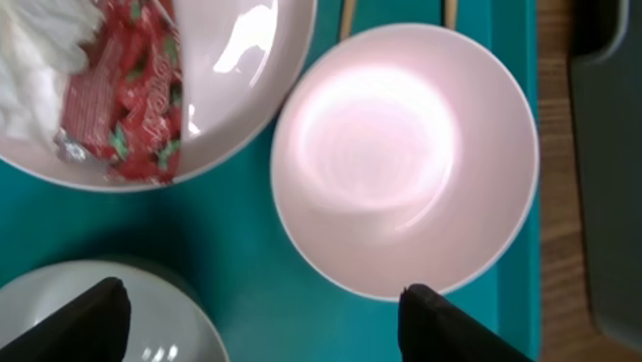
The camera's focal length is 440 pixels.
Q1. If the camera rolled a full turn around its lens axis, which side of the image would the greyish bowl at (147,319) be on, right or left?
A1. Left.

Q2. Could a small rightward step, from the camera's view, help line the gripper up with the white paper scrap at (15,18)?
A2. No.

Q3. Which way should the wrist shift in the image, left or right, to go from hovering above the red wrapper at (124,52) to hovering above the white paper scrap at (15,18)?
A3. Left.

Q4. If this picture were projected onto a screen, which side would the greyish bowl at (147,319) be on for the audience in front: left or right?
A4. Left.

